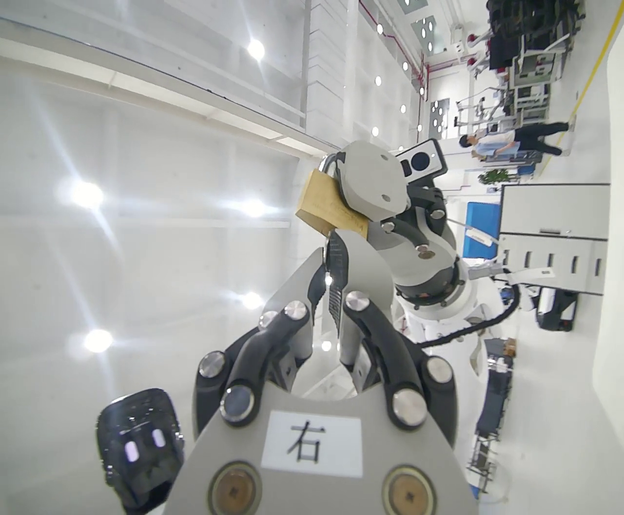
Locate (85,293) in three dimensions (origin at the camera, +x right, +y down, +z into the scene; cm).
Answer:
(-212.0, 44.8, 191.2)

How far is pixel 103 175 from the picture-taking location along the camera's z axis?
202.9 centimetres

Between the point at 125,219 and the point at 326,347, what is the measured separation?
14.427 ft

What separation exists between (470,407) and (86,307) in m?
2.846

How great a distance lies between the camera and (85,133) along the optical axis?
1.934 meters

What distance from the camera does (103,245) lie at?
2.037 meters

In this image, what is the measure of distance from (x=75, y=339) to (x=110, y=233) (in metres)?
0.981

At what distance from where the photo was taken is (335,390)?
200.15 inches

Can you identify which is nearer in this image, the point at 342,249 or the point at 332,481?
the point at 332,481

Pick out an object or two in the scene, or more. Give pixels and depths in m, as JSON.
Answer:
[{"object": "lock", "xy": [326, 207], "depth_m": 0.138}]

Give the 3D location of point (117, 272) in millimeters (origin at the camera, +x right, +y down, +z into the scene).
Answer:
(-1979, 279, 2142)

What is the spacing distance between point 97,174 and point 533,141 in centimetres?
523.8

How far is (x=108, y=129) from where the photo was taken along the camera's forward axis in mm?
2050

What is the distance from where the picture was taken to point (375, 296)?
0.324ft

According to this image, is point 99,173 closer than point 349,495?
No

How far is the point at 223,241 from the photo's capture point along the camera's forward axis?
3063 millimetres

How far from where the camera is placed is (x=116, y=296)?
6.992ft

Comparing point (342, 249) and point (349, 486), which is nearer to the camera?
point (349, 486)
